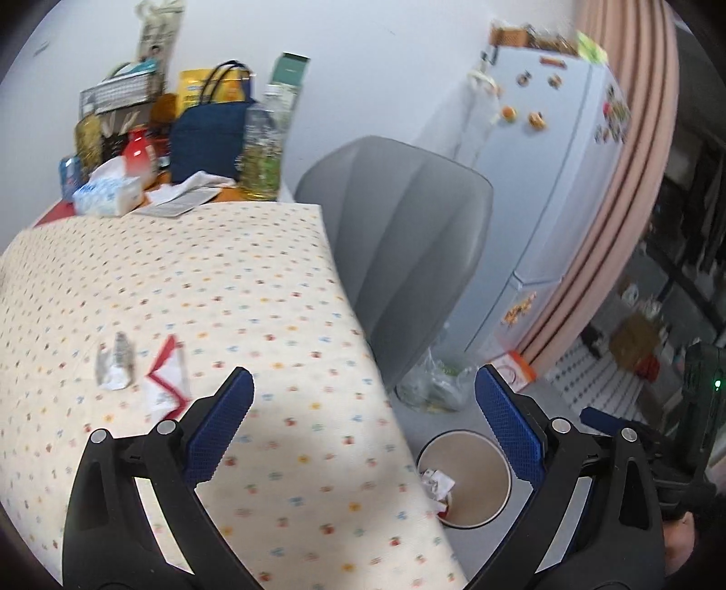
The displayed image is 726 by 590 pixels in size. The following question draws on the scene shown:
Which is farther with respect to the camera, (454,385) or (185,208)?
(454,385)

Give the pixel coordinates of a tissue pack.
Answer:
(109,193)

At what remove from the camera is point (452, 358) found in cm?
100.9

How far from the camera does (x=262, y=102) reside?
407 mm

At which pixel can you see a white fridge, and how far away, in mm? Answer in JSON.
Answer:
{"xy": [558, 173], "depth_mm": 667}

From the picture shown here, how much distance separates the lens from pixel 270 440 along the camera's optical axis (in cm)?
17.5

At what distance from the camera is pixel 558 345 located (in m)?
1.109

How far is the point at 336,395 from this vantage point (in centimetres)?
22.2

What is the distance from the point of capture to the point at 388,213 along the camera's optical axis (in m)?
0.624

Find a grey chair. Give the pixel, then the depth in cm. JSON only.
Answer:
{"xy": [408, 245], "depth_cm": 58.3}

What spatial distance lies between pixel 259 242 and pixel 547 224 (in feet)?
2.764

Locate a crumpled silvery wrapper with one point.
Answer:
(116, 363)

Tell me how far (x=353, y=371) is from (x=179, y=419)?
15.8 centimetres

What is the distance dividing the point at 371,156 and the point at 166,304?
1.836 feet

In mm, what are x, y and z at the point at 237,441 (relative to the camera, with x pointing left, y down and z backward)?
(90, 109, -166)

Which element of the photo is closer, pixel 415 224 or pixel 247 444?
pixel 247 444

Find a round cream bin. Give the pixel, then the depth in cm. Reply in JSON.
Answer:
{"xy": [481, 476], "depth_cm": 54.3}

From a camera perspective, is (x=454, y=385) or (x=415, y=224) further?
(x=454, y=385)

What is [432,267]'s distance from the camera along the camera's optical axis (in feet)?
1.702

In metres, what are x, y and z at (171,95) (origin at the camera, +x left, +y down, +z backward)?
(0.573, -0.584, -0.529)

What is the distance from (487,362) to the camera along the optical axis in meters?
1.204

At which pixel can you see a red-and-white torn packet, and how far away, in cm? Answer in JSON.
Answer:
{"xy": [165, 379], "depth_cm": 17.0}

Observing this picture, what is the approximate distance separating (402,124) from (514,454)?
108.9 centimetres
